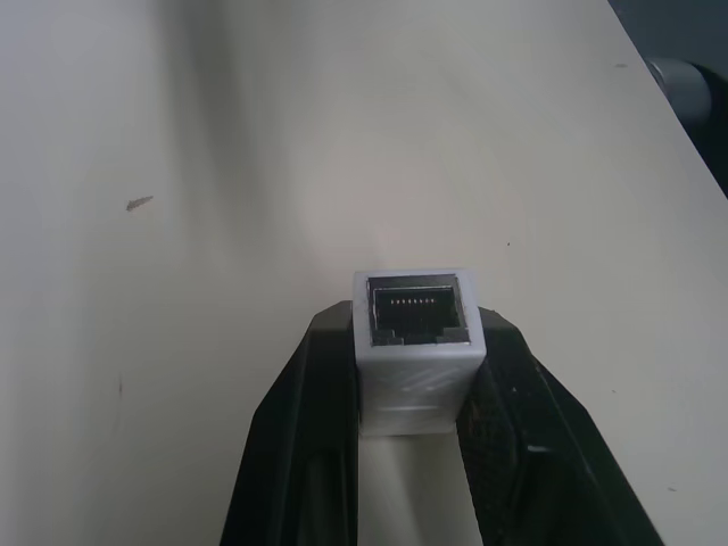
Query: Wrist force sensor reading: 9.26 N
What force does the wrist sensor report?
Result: The wrist sensor reports a force of 9.26 N.
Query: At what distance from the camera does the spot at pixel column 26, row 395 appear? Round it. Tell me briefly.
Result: Depth: 0.10 m.
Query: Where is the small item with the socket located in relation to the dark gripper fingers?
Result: Between the two fingers.
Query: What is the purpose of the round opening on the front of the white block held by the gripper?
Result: The opening is rectangular, not round.
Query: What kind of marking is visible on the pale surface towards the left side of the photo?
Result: A small dark smudge.
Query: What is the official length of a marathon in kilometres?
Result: A marathon is officially 42.195 kilometres long.
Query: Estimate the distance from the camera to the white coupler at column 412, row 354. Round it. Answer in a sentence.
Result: It's 0.07 m away.
